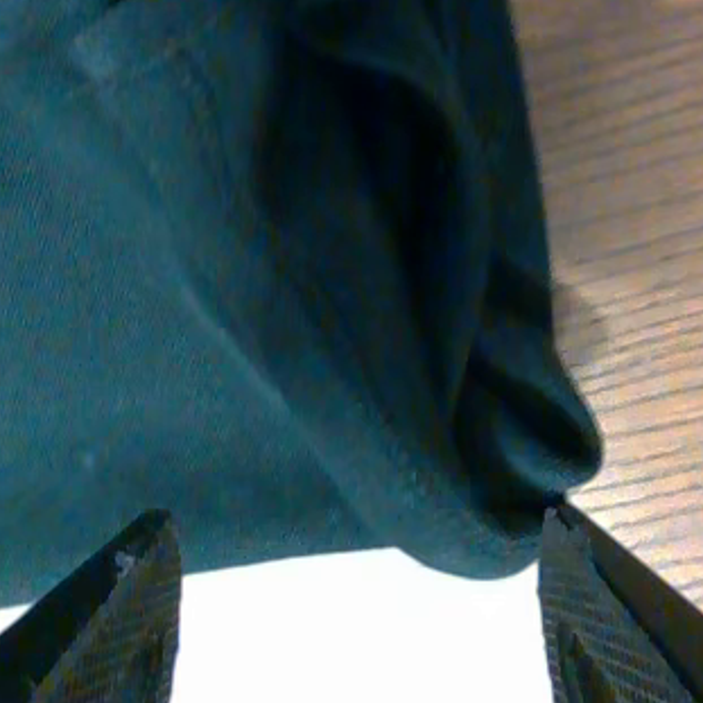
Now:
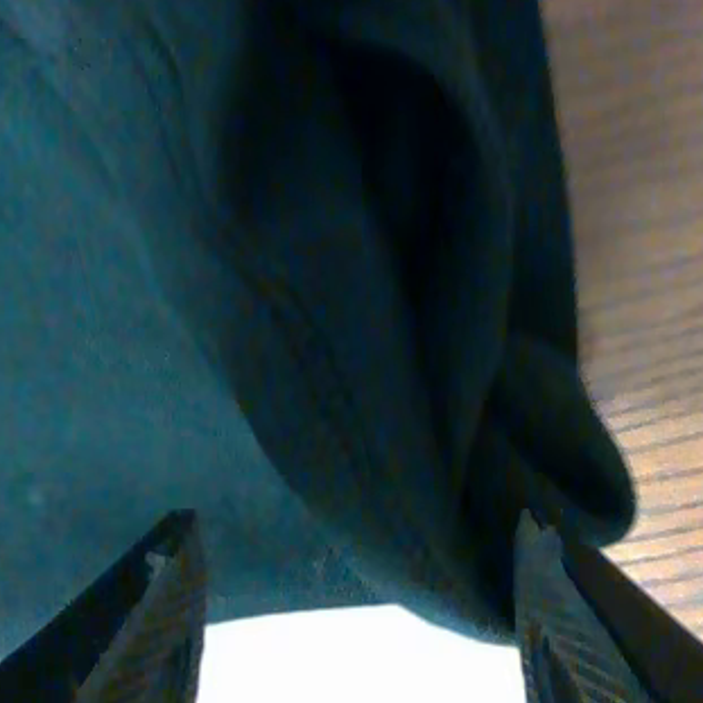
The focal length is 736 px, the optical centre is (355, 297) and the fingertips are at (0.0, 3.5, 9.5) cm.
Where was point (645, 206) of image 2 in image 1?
[609, 198]
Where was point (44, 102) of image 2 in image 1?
[96, 123]
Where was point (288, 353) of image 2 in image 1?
[311, 325]
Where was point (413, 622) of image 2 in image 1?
[412, 565]
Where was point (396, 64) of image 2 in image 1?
[393, 83]
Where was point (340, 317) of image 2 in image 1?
[349, 300]
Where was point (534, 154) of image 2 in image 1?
[510, 156]
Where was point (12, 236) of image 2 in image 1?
[66, 237]
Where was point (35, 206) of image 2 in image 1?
[85, 212]
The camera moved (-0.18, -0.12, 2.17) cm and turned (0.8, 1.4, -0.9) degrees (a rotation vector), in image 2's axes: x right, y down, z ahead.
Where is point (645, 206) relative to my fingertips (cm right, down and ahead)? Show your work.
In image 1: (609, 198)
Lens distortion: small
With the camera's turn undone = (609, 198) rotated by (-0.8, -1.4, 0.9) degrees = (590, 213)
Shift in x = 590 - 645 = -55 px
Pixels from centre = 590 - 355 = 235 px
Depth = (focal length * move right - pixels from centre * move ahead) / shift = (736 * (-0.18) - 235 * 2.17) / (-55) = (-132.48 - 509.95) / (-55) = -642.43 / (-55) = 11.7 cm
Right of the camera = (x - centre x) * depth / focal length = (645 - 355) * 11.7 / 736 = 4.6 cm
Down from the camera = (y - centre y) * depth / focal length = (206 - 297) * 11.7 / 736 = -1.4 cm
From the fingertips = (right, down, depth) - fingertips = (4.6, -1.4, 11.7) - (0.0, 3.5, 9.5) = (4.6, -4.9, 2.2) cm
If I closed now, would that point be between the fingertips? no
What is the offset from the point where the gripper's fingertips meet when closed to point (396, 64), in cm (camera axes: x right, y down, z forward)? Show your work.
In image 1: (393, 83)
Lens distortion: small
With the camera's turn undone = (393, 83) rotated by (-0.8, -1.4, 0.9) degrees = (378, 95)
Shift in y = 95 - 64 = 31 px
Pixels from centre = 95 - 297 = -202 px
Depth = (focal length * move down - pixels from centre * move ahead) / shift = (736 * (-0.12) - (-202) * 2.17) / 31 = (-88.32 - (-438.34)) / 31 = 350.02 / 31 = 11.3 cm
Right of the camera = (x - centre x) * depth / focal length = (396 - 355) * 11.3 / 736 = 0.6 cm
Down from the camera = (y - centre y) * depth / focal length = (64 - 297) * 11.3 / 736 = -3.6 cm
From the fingertips = (right, down, depth) - fingertips = (0.6, -3.6, 11.3) - (0.0, 3.5, 9.5) = (0.6, -7.1, 1.8) cm
If I closed now, would that point be between the fingertips? no
